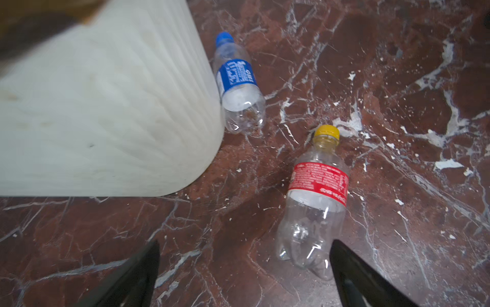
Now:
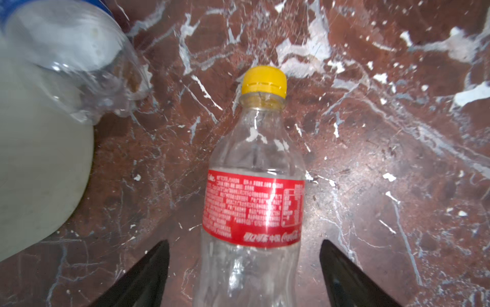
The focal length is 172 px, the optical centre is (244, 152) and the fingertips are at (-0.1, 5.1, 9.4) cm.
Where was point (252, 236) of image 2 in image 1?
[324, 190]
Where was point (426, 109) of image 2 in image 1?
[419, 166]
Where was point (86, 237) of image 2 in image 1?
[193, 200]
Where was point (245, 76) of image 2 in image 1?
[317, 128]
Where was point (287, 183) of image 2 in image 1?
[341, 172]
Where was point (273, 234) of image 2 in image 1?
[334, 192]
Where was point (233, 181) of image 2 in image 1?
[316, 165]
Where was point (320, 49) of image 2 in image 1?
[356, 125]
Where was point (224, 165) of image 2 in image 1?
[311, 159]
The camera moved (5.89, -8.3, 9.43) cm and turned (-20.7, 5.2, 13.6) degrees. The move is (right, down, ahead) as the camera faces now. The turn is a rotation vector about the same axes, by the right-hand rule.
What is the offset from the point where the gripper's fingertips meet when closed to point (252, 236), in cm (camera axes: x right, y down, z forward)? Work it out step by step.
In image 1: (324, 190)
Lens distortion: small
Without the rotation = (324, 190) rotated by (20.7, -5.2, -13.6) degrees = (305, 110)
Parallax in y = 110 − 236 = -126 px
Pixels from centre = 110 − 152 = -42 px
Depth = (focal length × move down − pixels from centre × move ahead) / parallax = (172 × (-8.3) − (-42) × 9.43) / (-126) = (-1427.6 − (-396.06)) / (-126) = -1031.54 / (-126) = 8.2 cm
Right of the camera ≈ 0.4 cm
Down from the camera ≈ 3.7 cm
Offset = (right, down, depth) − fingertips = (0.4, 3.7, 8.2) − (-0.1, 5.1, 9.4) = (0.5, -1.4, -1.2) cm
Between the fingers? maybe
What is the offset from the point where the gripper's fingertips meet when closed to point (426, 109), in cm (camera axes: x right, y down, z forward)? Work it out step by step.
In image 1: (419, 166)
Lens distortion: small, but non-square pixels can throw off triangulation
Depth by eye ≈ 12.1 cm
Right of the camera ≈ 12.9 cm
Down from the camera ≈ -2.8 cm
Offset = (right, down, depth) − fingertips = (12.9, -2.8, 12.1) − (-0.1, 5.1, 9.4) = (13.0, -7.9, 2.7) cm
Between the fingers? no
